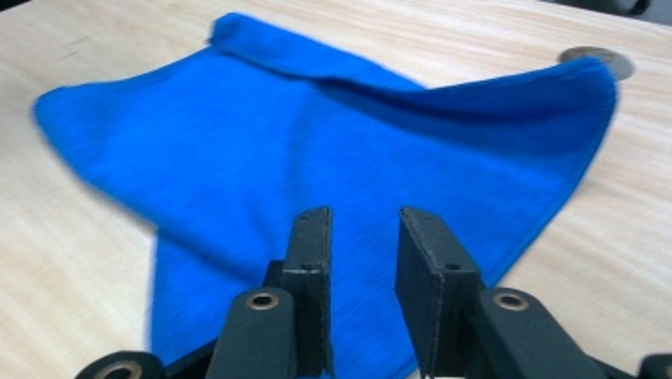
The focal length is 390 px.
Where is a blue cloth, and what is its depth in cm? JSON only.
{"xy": [272, 129], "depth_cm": 25.3}
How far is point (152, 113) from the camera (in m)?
0.278
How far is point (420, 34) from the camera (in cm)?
33.0
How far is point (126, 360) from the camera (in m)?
0.059
